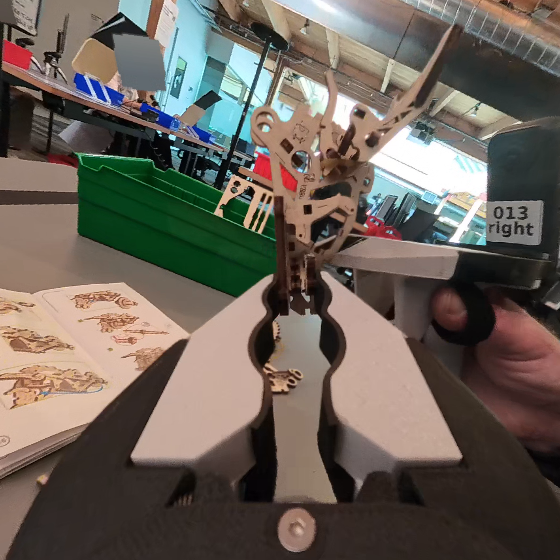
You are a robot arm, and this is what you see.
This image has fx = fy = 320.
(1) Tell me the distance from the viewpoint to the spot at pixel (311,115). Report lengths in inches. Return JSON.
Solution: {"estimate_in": 5.1}
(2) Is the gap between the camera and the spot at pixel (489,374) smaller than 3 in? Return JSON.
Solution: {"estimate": false}
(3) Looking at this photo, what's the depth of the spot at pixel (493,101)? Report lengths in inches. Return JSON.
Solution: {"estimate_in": 140.8}
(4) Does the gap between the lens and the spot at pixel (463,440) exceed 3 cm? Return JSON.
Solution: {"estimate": true}
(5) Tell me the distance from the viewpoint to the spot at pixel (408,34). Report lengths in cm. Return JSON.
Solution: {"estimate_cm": 361.8}
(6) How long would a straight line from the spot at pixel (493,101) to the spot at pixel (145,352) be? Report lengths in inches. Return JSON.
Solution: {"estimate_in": 180.7}
